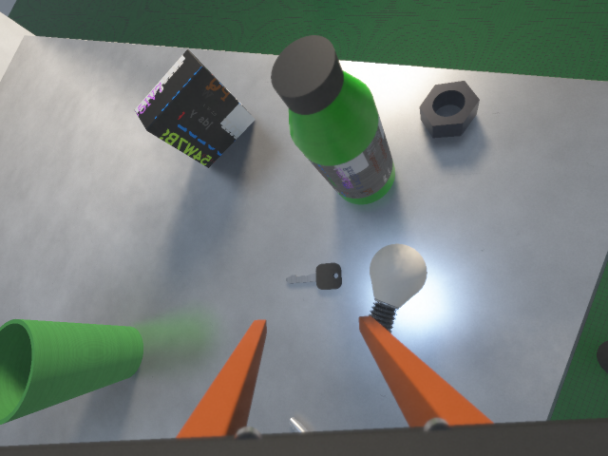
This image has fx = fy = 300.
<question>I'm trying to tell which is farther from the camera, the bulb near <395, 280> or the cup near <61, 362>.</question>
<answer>cup</answer>
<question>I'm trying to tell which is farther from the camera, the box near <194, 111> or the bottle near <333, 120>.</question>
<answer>box</answer>
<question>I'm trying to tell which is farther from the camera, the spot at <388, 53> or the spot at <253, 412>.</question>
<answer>spot at <388, 53></answer>
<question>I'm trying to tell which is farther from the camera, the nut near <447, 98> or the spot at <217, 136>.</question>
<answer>spot at <217, 136></answer>
